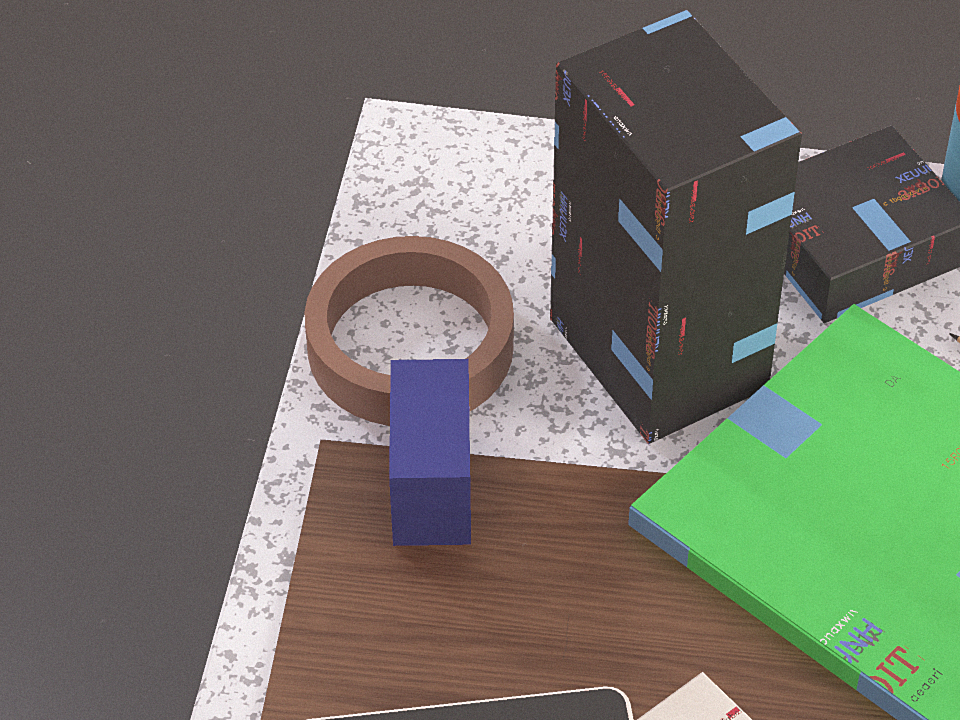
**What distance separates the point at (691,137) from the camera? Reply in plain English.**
The range from the camera to the point at (691,137) is 1.032 meters.

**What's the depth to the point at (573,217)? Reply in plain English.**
The depth of the point at (573,217) is 1.113 meters.

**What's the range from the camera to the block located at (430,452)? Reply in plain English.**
The block located at (430,452) has a depth from the camera of 1.075 meters.

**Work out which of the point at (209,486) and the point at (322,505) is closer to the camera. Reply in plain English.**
Of the point at (322,505) and the point at (209,486), the one nearer the lens is the point at (322,505).

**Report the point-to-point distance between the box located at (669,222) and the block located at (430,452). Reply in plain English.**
The distance separating the box located at (669,222) and the block located at (430,452) is roughly 0.145 meters.

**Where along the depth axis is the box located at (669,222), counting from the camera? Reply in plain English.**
Along the camera's viewing axis, the box located at (669,222) is 1.029 meters out.

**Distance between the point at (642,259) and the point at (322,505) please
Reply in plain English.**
The segment joining the point at (642,259) and the point at (322,505) has a length of 0.183 meters.

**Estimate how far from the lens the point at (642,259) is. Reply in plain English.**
The point at (642,259) has a depth from the camera of 1.063 meters.

